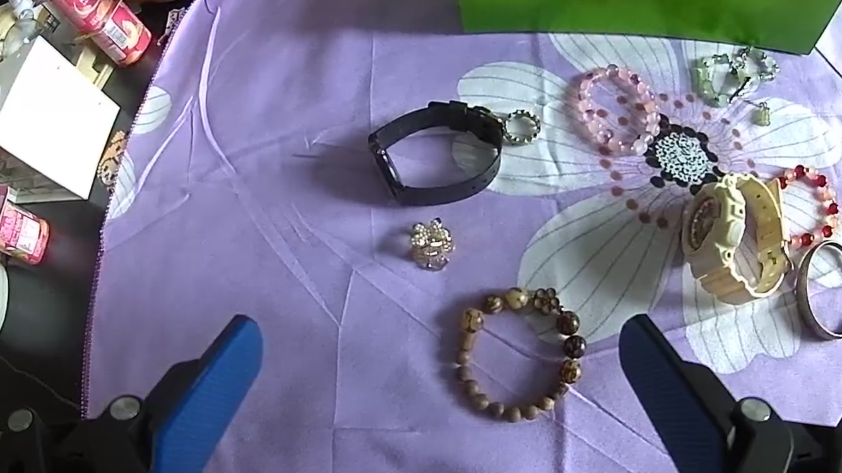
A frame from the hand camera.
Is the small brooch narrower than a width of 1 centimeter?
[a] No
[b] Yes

[a]

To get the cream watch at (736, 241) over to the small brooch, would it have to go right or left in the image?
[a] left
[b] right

[a]

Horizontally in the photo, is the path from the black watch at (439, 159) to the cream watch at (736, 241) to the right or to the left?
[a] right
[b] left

[a]

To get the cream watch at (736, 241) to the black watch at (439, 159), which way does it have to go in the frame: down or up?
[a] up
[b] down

[a]

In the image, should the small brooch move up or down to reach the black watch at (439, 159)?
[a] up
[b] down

[a]

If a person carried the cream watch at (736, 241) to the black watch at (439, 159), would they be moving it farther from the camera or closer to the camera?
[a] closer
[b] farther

[b]

